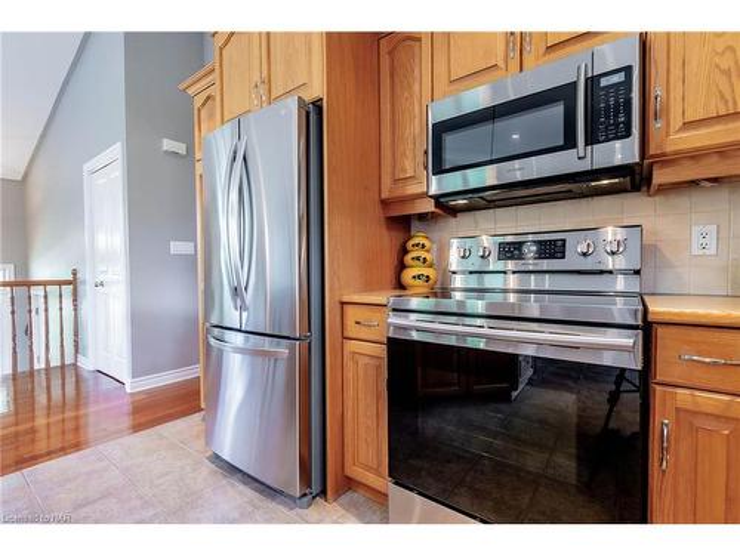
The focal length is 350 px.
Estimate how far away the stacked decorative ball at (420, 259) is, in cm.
178.6
